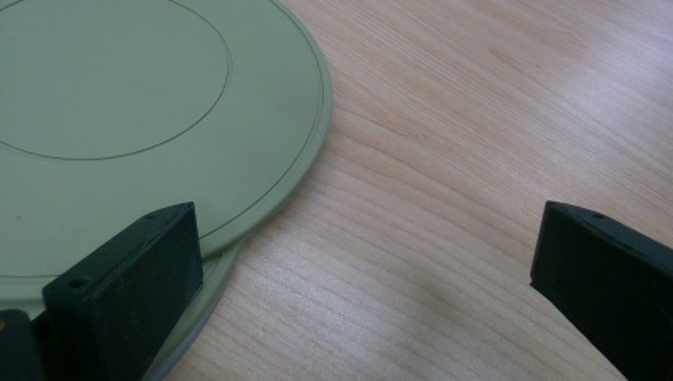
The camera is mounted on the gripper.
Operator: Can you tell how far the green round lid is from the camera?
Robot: 11.9 cm
